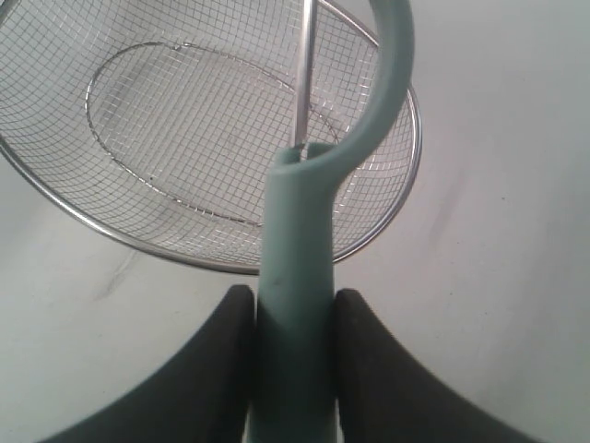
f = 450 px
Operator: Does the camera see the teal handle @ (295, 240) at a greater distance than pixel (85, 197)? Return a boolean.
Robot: False
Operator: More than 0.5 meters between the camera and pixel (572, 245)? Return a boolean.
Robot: False
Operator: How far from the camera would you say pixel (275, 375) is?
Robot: Approximately 7.7 centimeters.
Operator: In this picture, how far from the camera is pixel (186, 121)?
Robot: Depth: 36.7 centimeters.
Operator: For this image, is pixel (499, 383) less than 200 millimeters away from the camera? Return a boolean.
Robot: False
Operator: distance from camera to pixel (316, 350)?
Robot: 8.5 centimeters.
